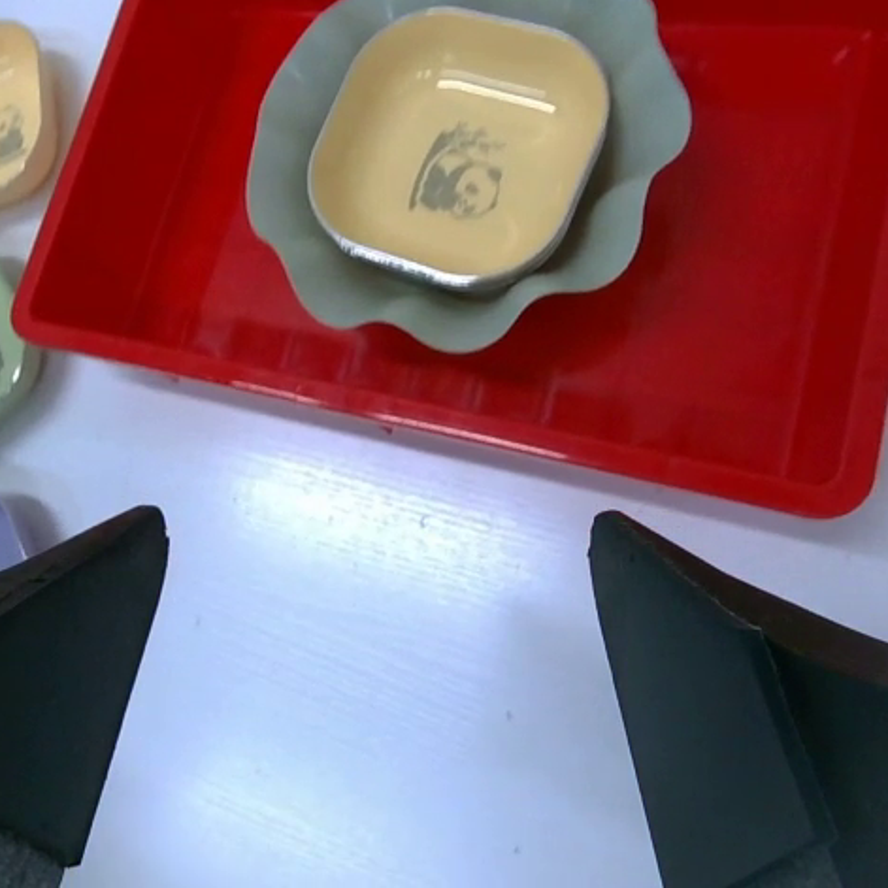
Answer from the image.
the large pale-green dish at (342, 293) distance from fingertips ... 10.0 inches
